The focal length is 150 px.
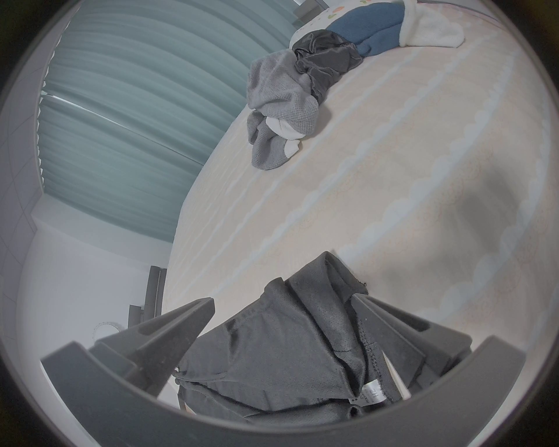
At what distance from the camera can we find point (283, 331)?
13.1 centimetres

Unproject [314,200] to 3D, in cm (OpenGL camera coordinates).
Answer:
(4.1, 2.7, -17.1)

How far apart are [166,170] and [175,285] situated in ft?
4.51

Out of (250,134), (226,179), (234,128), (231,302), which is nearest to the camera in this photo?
(231,302)

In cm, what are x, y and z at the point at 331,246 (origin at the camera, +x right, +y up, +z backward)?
(4.9, -2.2, -13.7)

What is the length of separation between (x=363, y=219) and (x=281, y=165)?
0.558 ft

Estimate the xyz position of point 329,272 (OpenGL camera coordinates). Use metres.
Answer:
(0.042, -0.040, -0.118)

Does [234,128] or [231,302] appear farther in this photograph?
[234,128]

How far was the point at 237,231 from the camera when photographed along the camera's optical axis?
11.01 inches

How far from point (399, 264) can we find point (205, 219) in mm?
522

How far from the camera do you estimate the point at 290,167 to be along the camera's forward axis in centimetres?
22.4

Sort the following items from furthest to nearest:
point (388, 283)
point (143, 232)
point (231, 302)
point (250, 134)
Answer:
point (143, 232), point (250, 134), point (231, 302), point (388, 283)

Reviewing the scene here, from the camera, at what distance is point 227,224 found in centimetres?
32.8

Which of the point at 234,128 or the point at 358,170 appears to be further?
the point at 234,128

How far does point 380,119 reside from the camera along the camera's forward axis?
133mm

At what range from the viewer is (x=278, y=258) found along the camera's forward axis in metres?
0.18

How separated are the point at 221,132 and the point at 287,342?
61.20 inches

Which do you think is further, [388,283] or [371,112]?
[371,112]

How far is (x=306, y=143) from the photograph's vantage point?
216mm

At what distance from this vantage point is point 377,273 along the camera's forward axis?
100mm

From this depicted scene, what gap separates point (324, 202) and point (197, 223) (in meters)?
0.56

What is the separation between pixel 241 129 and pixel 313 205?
0.60 meters

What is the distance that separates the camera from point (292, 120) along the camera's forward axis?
7.24 inches
